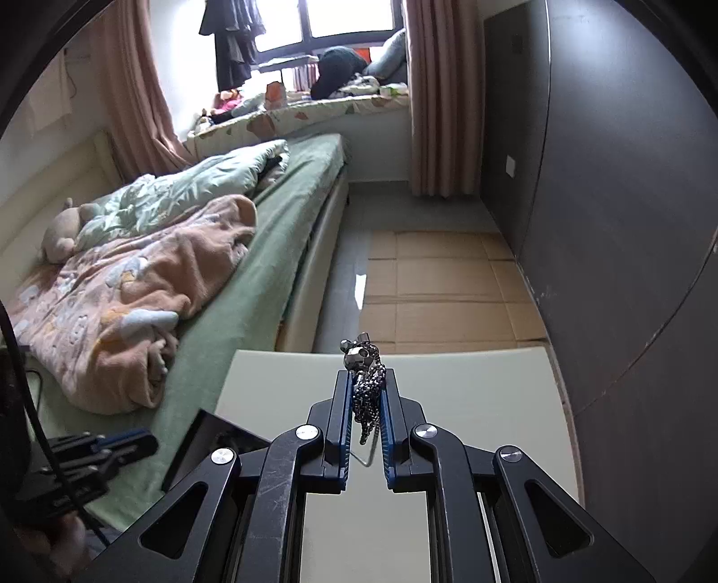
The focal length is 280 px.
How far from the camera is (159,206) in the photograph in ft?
2.419

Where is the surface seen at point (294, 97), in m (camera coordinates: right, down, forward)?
(-0.489, -1.491, 1.492)

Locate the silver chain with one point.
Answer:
(366, 386)

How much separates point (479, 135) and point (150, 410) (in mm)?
1736

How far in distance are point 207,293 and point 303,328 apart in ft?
1.008

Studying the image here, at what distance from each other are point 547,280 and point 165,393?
1.118 metres

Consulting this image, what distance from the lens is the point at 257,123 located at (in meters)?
1.329

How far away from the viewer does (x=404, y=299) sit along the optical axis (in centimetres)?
103.2

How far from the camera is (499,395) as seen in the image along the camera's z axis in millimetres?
291

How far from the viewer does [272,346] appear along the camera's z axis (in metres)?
0.510

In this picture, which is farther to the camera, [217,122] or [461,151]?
[217,122]

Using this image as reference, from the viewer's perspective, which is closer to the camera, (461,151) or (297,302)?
(297,302)

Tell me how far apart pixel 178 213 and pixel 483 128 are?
155.0 cm

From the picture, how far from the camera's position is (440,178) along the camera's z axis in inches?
55.63

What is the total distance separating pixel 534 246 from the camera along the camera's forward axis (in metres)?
0.925

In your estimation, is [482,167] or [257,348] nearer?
[257,348]

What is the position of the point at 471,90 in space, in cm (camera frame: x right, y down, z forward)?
(55.9, -112.7, 101.2)

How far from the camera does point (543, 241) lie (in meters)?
0.843
